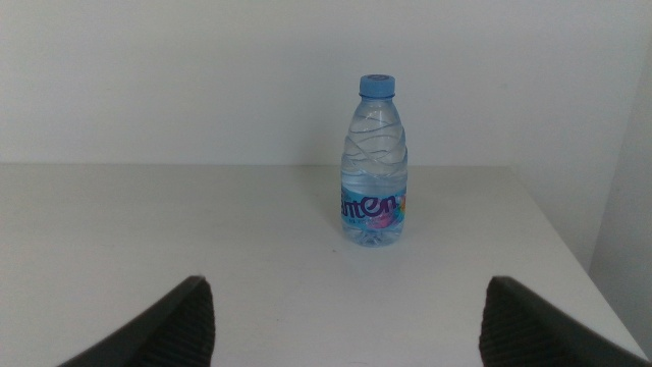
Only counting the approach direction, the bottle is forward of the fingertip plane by 30.8 centimetres.
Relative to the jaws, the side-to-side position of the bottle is 3.7 centimetres right.
